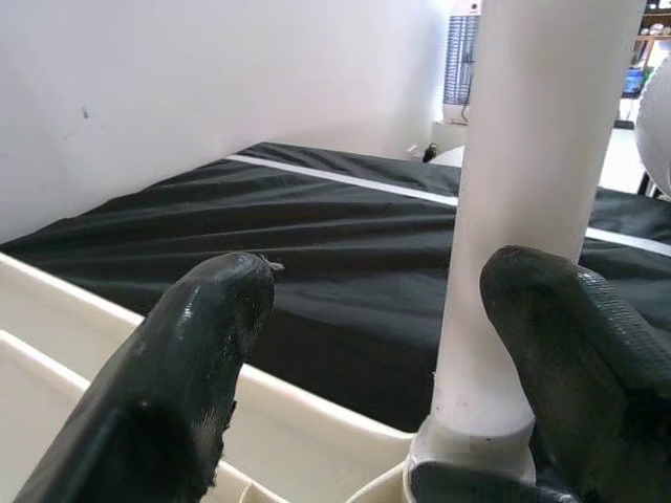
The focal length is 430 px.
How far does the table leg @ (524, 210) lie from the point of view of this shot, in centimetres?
9.8 cm
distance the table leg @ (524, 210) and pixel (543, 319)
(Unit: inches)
1.3 in
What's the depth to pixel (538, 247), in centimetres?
10.1 cm
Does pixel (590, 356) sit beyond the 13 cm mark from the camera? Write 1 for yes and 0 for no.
0
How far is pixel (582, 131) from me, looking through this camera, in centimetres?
9.1 cm
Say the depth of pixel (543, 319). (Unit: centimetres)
7.6 cm
